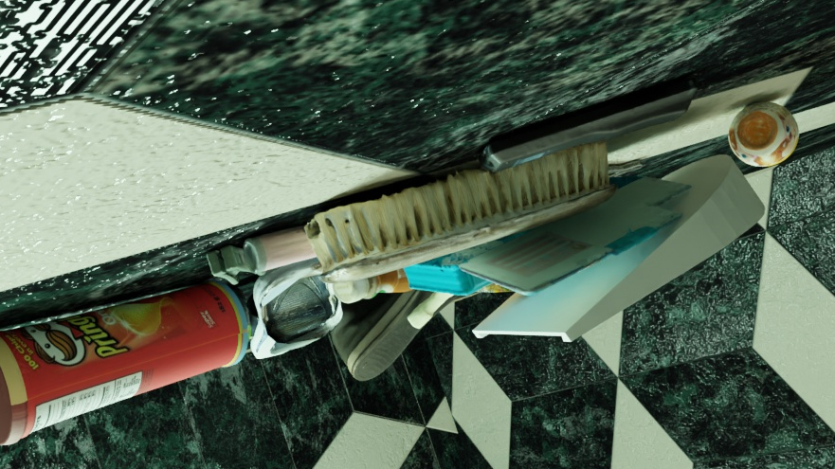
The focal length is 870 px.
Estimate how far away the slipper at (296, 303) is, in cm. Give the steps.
Edge pixels: (296, 263), (296, 349)
Real size parallel to the image plane ≈ 9.2 cm
Apparent size = 349 − 263 = 86 px
Distance from the camera = focal length × real size ÷ apparent size = 870 × 9.2 ÷ 86 = 93.1 cm
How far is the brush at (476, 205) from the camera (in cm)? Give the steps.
Edge pixels: (314, 252), (608, 169)
Real size parallel to the image plane ≈ 23.5 cm
Apparent size = √((608 − 314)² + (252 − 169)²) = 305 px
Distance from the camera = focal length × real size ÷ apparent size = 870 × 23.5 ÷ 305 = 67.0 cm
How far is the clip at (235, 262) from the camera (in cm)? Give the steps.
Edge pixels: (210, 270), (259, 254)
Real size parallel to the image plane ≈ 4.0 cm
Apparent size = √((259 − 210)² + (270 − 254)²) = 52 px
Distance from the camera = focal length × real size ÷ apparent size = 870 × 4.0 ÷ 52 = 66.9 cm
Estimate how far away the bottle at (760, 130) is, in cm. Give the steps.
Edge pixels: (728, 133), (800, 133)
Real size parallel to the image plane ≈ 7.0 cm
Apparent size = 800 − 728 = 72 px
Distance from the camera = focal length × real size ÷ apparent size = 870 × 7.0 ÷ 72 = 84.6 cm
